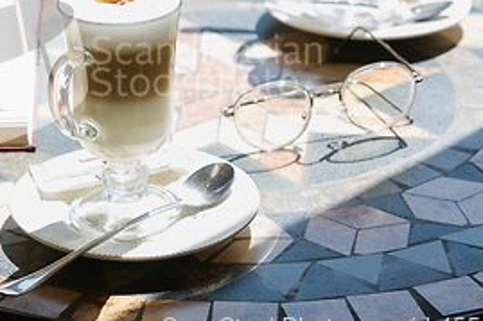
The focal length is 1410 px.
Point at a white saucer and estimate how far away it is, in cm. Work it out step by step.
Pixel: (149, 248)
Edges: (17, 223), (255, 212)
Span in pixels = √((255 - 17)² + (223 - 212)²) = 238 px
Physical span ≈ 13.6 cm
Distance from the camera = focal length × physical span / span in pixels = 1410 × 13.6 / 238 = 80.6 cm
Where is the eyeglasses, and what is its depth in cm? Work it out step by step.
Pixel: (356, 97)
Edges: (223, 115), (421, 79)
Span in pixels = √((421 - 223)² + (115 - 79)²) = 201 px
Physical span ≈ 13.5 cm
Distance from the camera = focal length × physical span / span in pixels = 1410 × 13.5 / 201 = 94.7 cm
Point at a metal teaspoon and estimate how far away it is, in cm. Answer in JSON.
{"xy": [189, 198], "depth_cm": 82.1}
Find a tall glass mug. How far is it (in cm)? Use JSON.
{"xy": [117, 94], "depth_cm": 79.2}
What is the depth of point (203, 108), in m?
0.965
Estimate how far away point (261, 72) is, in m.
1.006
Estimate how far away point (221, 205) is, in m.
0.818
